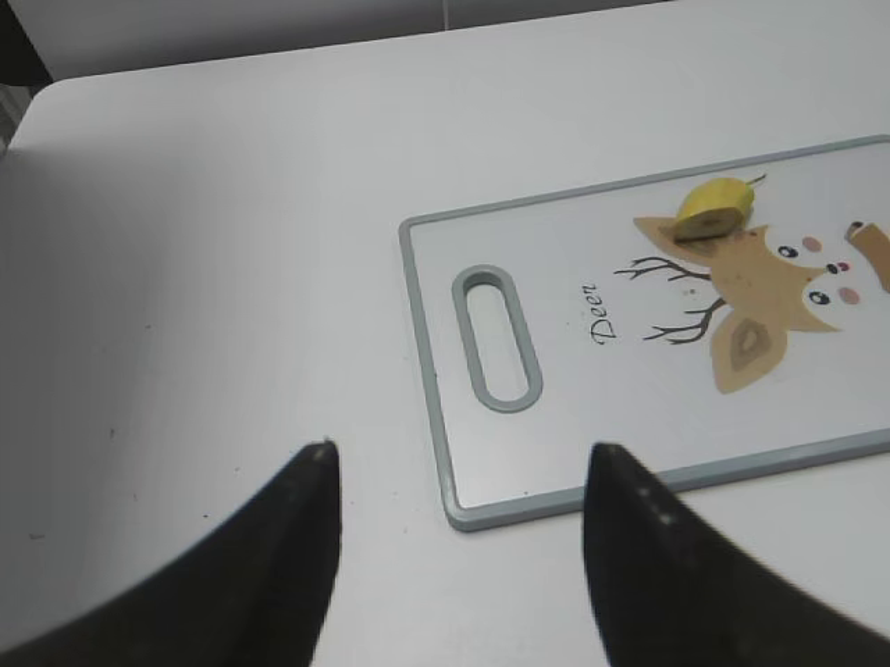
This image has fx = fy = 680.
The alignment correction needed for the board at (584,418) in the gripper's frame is 7 centimeters to the right and 11 centimeters down.
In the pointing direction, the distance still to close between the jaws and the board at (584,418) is 23 centimeters.
